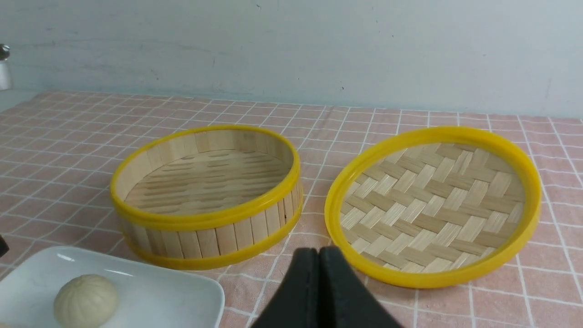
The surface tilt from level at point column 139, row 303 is 4°.
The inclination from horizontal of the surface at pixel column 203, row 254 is 83°.
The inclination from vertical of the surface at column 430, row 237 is 75°.
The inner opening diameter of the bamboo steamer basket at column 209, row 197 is 212 millimeters.
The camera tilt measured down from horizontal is 30°.
